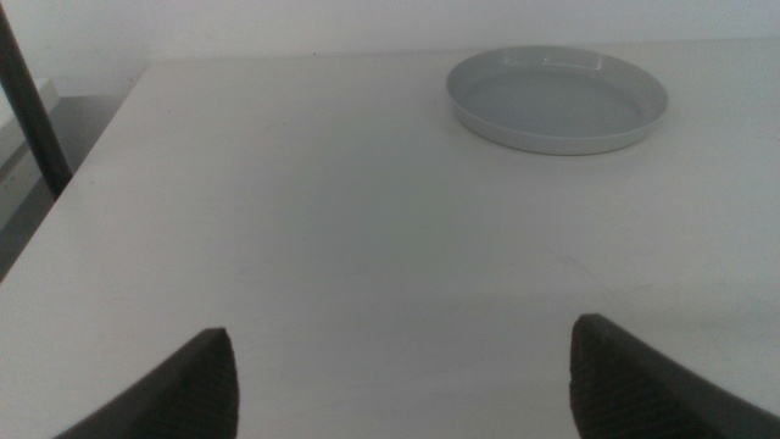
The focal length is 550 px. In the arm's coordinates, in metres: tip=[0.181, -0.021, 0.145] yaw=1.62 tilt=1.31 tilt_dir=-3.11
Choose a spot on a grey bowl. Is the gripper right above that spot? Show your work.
Grey bowl: at (557, 99)
Where the gripper would land: below the image
Error right in the image: about 0.154 m
Error up in the image: about 0.388 m
Image right, in the arm's axes = (cos(yaw), sin(yaw)) = (cos(1.62), sin(1.62)) = (-0.049, 0.999)
Image up, in the arm's axes = (-sin(yaw), cos(yaw)) = (-0.999, -0.049)
Move = error right * image right + error up * image up = 0.154 * (-0.049, 0.999) + 0.388 * (-0.999, -0.049) = (-0.395, 0.135) m
New position = tip + move = (0.181, -0.021) + (-0.395, 0.135) = (-0.214, 0.114) m
Distance to move = sqrt((-0.395)^2 + 0.135^2) = 0.417 m
Lined up (within 0.02 m)? 0.417 >= 0.02, so no
